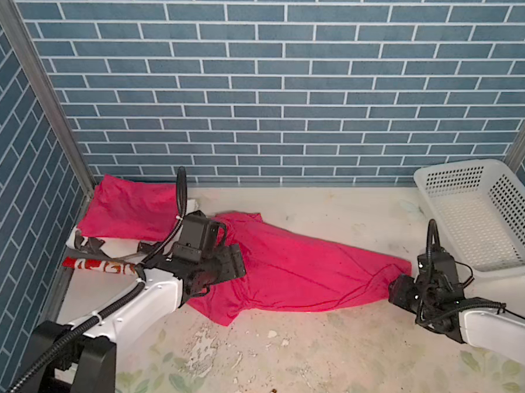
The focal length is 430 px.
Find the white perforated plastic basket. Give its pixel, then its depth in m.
(500, 221), 1.149 m
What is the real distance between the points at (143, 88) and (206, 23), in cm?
23.4
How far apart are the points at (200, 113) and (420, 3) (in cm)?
55.5
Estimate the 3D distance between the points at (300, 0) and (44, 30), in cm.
54.8
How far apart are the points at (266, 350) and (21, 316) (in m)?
0.545
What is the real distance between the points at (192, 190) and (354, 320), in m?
0.583
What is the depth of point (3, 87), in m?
0.881
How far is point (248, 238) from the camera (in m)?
1.076
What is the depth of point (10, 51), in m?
0.913
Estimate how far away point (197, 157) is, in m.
1.197
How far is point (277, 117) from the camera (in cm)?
109.0
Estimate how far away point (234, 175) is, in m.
1.250
